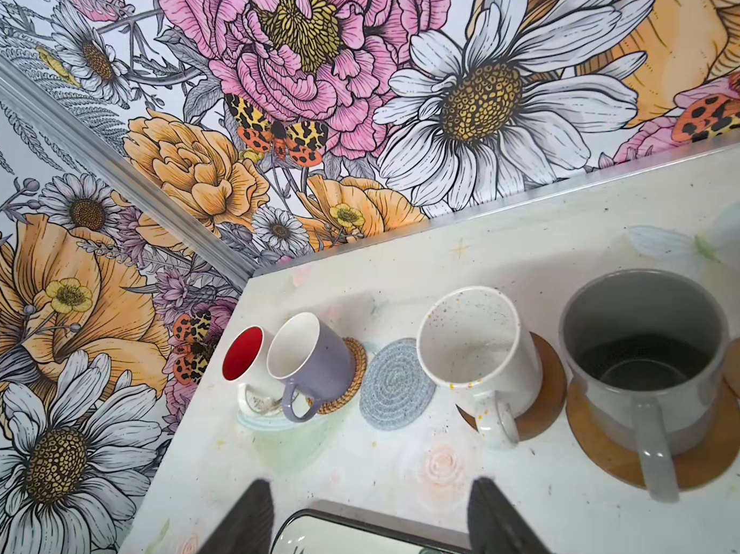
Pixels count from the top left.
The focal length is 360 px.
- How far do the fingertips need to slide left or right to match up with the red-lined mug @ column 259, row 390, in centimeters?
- Left: 14.9 centimeters
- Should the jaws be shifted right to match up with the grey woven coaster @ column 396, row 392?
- Yes
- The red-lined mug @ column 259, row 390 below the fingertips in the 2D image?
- No
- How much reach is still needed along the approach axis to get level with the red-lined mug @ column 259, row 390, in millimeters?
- 334 millimeters
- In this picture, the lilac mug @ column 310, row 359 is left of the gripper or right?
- Left
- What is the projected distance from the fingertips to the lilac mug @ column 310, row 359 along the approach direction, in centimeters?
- 28.3 centimeters
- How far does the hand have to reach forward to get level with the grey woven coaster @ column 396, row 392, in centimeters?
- 27.3 centimeters
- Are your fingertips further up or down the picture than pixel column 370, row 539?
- Up
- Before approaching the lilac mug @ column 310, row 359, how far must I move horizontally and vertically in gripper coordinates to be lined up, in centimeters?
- Left: 6.5 centimeters, then down: 16.9 centimeters
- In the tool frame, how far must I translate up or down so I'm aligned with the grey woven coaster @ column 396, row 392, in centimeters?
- Down: 20.8 centimeters
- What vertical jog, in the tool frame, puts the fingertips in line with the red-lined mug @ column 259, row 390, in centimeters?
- Down: 25.6 centimeters
